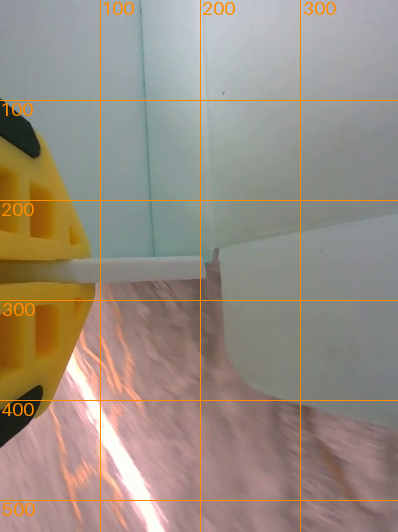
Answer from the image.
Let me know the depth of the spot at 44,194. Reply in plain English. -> Close to 6.9 cm.
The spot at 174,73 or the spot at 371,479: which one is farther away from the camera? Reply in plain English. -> It's the spot at 174,73.
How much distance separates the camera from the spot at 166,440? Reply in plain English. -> Close to 11.2 cm.
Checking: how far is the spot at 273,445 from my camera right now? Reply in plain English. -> Somewhere near 10.2 cm.
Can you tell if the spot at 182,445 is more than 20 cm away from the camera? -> Nope
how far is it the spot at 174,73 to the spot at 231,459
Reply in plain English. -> I'd say 14.0 cm.
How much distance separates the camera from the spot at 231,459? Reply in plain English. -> It's 10.4 cm away.
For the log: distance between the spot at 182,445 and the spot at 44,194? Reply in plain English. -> I get 9.1 cm.
